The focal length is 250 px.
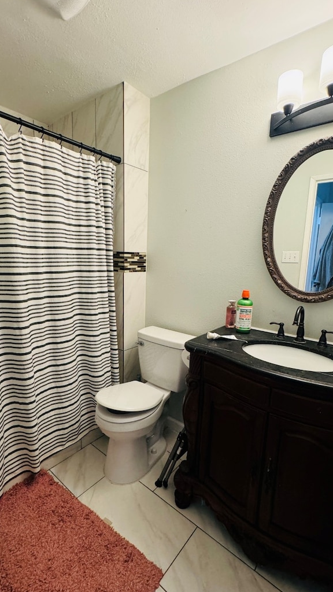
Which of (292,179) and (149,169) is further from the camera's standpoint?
(149,169)

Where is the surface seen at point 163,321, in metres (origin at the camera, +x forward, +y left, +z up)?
(1.83, 0.02, -0.19)

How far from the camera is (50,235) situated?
1400 mm

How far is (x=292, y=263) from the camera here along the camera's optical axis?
1.25 meters

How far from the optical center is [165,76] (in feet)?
5.06

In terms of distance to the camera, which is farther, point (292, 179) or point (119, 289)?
point (119, 289)

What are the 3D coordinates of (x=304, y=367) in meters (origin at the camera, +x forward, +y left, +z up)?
(1.10, -0.61, -0.32)

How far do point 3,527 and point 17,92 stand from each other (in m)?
2.52

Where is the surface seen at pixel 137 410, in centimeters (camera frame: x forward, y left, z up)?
(132, 15, -60)

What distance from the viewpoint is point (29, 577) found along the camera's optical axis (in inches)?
38.6

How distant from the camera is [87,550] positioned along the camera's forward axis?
1.07 m

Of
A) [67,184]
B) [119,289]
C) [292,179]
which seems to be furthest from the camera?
[119,289]

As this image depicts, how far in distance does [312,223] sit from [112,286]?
1200 millimetres

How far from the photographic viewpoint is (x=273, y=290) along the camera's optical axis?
1.33 metres

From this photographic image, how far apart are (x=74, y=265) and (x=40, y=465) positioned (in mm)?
1151

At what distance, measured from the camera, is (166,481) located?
1372 mm

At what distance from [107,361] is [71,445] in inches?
22.2

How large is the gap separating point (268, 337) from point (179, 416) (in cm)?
94

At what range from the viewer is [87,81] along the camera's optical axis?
1617 mm

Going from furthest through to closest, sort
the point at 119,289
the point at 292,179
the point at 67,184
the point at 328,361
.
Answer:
the point at 119,289 > the point at 67,184 > the point at 292,179 > the point at 328,361

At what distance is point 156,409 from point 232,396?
0.56 meters

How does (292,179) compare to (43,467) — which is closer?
(292,179)

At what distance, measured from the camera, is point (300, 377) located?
83cm
